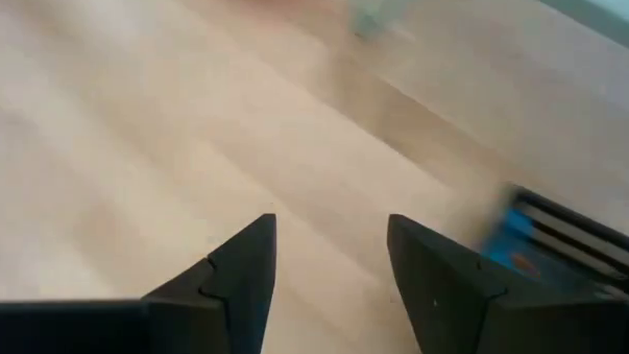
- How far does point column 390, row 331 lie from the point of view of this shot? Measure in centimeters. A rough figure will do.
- Around 25 cm.
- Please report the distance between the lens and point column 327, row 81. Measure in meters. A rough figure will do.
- Close to 0.30 m.
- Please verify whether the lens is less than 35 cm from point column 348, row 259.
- yes
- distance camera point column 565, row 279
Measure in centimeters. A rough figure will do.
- Close to 25 cm.
